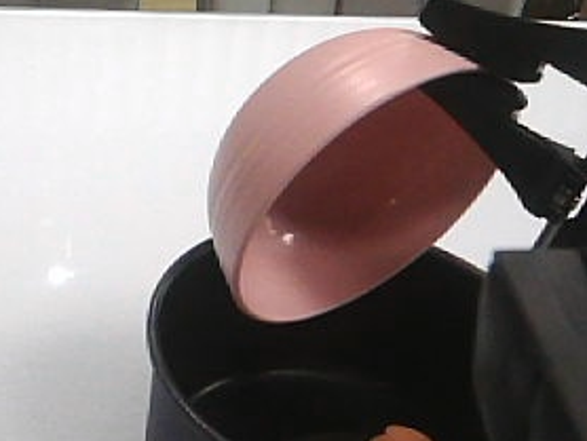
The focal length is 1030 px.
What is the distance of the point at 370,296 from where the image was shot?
1.637 feet

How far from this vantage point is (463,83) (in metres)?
0.360

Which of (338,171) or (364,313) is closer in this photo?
(338,171)

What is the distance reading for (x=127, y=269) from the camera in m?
0.585

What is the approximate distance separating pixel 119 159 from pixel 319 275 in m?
0.284

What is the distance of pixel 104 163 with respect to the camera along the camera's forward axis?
26.74 inches

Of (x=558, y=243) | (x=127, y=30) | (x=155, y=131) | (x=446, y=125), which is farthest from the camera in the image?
(x=127, y=30)

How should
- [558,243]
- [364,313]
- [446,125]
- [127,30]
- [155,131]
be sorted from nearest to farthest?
[558,243] < [446,125] < [364,313] < [155,131] < [127,30]

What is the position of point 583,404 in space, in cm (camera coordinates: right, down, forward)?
(2.4, 1.5, 9.1)

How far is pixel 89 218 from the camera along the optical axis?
0.622 m

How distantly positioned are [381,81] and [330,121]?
0.89 inches

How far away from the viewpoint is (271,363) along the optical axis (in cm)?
52.0

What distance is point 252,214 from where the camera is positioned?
1.166 ft

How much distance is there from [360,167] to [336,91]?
0.303 feet

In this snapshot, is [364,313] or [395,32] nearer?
[395,32]

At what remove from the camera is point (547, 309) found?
0.330 ft

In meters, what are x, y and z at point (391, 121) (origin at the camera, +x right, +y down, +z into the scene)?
(0.040, -0.040, 0.424)

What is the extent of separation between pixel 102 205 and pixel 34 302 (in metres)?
0.106

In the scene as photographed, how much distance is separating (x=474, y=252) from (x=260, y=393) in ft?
0.666

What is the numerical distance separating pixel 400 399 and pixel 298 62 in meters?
0.204

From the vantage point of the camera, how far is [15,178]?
0.647 metres

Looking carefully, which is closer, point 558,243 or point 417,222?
point 558,243

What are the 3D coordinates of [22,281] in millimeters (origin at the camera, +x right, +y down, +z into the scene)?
(-146, 33, 560)
